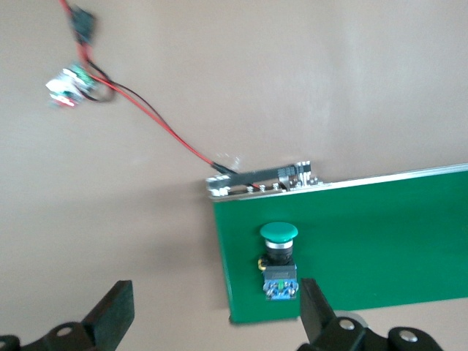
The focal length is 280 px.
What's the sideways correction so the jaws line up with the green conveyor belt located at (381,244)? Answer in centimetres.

17.2 right

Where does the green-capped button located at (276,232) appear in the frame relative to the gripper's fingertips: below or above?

above

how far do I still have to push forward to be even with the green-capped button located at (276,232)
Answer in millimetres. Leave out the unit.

144

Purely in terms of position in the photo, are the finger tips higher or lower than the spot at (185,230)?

lower

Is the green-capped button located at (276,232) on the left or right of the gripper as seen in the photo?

right

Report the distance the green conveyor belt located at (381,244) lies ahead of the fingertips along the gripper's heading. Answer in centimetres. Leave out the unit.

14.9

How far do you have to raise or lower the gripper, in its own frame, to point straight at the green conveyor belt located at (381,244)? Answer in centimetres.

2.4 down

